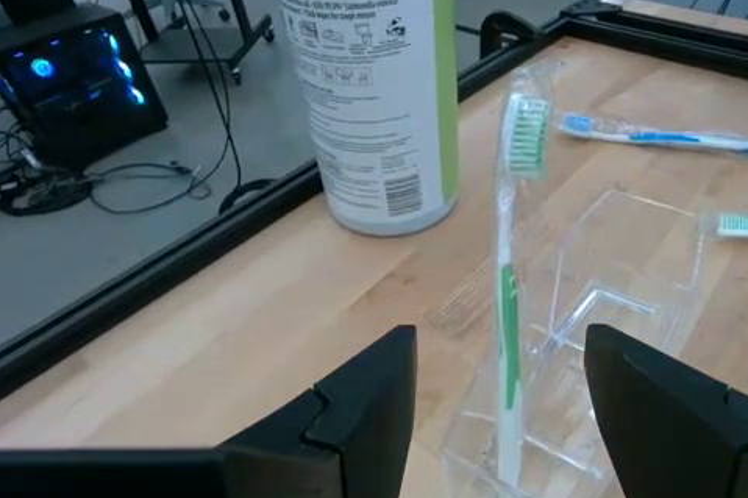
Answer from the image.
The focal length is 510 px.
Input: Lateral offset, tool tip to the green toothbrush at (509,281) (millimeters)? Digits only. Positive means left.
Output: -13
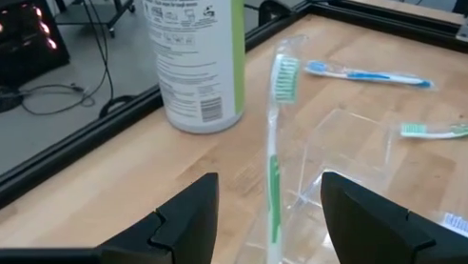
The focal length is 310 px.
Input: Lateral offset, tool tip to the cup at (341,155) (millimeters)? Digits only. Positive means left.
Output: -105
